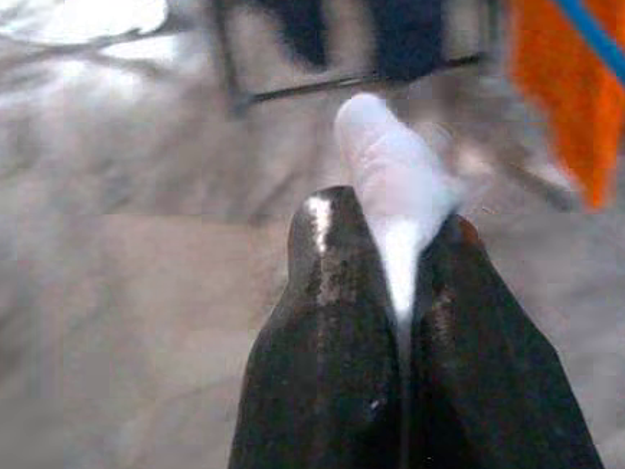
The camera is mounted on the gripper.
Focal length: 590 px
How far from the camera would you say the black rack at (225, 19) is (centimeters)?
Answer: 106.2
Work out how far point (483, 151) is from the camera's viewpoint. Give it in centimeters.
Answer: 108.4
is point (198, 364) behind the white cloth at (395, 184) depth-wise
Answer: Yes
